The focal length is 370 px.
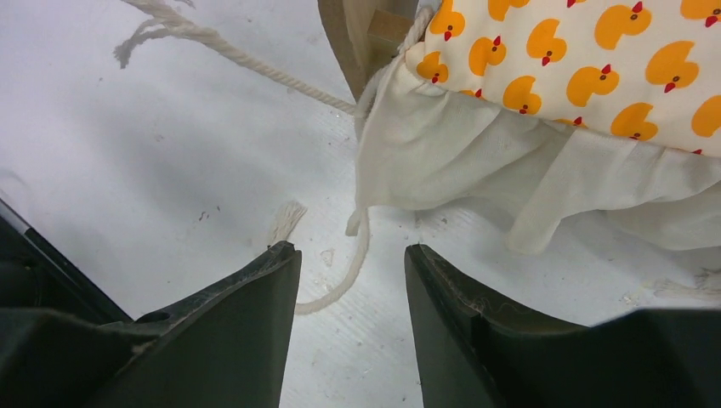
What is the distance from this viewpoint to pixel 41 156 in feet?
1.13

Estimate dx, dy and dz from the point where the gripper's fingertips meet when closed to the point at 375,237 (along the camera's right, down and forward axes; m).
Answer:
(0.017, 0.008, 0.140)

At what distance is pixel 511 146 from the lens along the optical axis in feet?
0.56

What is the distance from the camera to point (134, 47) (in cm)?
33.8

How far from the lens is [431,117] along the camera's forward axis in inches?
6.82

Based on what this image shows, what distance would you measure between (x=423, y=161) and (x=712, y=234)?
0.14 meters

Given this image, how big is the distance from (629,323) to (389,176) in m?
0.18

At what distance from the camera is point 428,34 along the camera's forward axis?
152 millimetres

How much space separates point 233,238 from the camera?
1.008ft

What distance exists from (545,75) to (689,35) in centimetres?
4.4

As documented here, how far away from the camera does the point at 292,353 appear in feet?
0.96

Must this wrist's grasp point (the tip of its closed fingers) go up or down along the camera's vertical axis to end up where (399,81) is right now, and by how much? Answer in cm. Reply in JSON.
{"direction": "up", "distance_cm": 7.3}

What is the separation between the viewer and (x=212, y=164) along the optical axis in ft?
1.04

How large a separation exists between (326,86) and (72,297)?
287 mm

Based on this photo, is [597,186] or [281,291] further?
[597,186]

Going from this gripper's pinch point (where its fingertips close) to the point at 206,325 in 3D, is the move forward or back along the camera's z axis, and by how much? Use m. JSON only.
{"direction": "back", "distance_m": 0.082}

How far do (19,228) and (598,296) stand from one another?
49.6 centimetres

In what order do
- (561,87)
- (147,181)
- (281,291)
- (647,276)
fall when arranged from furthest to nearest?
(147,181) > (647,276) > (561,87) > (281,291)

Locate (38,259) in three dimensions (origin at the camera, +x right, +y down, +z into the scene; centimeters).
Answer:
(-28.7, 5.0, 32.7)

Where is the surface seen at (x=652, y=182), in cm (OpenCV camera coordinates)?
(12.6, -0.9, 15.5)

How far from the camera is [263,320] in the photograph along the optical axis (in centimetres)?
9.7

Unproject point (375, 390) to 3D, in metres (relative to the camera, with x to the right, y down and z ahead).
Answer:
(0.013, 0.142, 0.280)

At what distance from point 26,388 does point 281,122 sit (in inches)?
11.50

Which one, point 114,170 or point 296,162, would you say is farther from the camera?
point 114,170

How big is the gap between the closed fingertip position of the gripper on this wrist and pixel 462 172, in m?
0.08

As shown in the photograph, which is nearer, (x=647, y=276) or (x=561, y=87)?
(x=561, y=87)

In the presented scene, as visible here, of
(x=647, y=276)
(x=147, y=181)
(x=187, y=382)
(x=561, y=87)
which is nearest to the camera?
(x=187, y=382)
